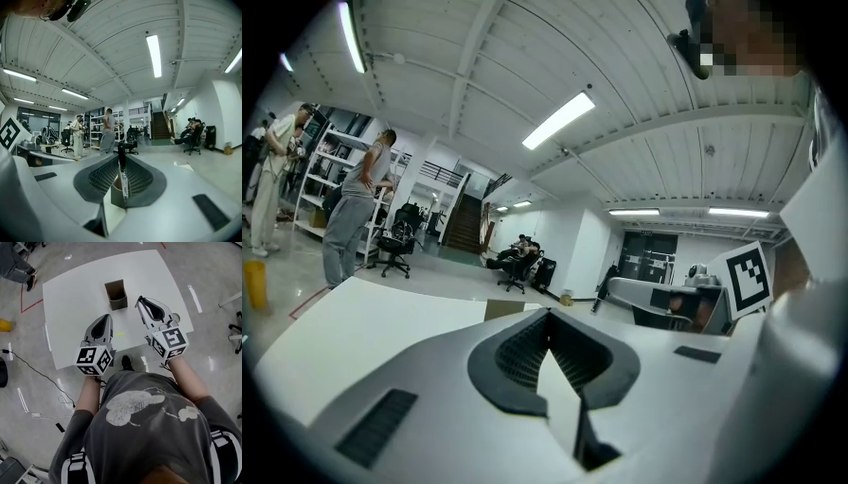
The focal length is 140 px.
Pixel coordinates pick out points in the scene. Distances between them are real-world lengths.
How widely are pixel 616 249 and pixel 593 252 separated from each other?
145.6cm

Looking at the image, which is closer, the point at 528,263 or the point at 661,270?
the point at 528,263

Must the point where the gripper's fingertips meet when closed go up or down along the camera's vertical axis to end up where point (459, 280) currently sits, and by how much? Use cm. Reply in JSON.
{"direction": "down", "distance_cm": 75.2}

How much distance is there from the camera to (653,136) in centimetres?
139.1

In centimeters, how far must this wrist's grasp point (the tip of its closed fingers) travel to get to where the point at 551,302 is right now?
319.2

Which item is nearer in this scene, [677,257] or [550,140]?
[550,140]

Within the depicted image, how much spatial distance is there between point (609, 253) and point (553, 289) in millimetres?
2326

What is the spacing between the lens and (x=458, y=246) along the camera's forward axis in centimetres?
442.4

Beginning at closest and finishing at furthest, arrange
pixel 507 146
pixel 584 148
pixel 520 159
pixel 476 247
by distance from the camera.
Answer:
pixel 584 148 < pixel 507 146 < pixel 520 159 < pixel 476 247

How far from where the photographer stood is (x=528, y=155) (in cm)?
269.9

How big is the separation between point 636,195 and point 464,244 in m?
5.214

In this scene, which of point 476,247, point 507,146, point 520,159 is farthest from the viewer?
point 476,247

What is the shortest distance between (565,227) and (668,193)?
98.70 inches

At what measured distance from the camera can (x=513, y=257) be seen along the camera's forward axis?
371.2 cm

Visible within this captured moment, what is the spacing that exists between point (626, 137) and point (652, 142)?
45.9 cm

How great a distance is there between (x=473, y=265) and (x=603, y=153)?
3435 mm

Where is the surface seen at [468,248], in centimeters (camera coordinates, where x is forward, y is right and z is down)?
(463.0, -269.7, 30.6)

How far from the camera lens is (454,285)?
226.1 centimetres

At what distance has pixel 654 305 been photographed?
12.5cm

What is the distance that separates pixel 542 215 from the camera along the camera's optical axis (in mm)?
4460

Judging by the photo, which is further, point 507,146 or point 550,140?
point 507,146

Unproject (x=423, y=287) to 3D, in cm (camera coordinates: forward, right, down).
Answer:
(170.6, -184.5, 70.3)

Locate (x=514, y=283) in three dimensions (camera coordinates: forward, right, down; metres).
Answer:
(3.148, -0.728, 0.981)

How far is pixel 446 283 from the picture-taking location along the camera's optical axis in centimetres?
220.1

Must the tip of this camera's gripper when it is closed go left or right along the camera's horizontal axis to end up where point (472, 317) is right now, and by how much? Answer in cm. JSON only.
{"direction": "left", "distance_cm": 25.8}

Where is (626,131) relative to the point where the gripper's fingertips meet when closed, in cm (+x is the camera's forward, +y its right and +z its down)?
(133.8, 103.0, -148.3)

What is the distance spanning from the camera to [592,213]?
3548mm
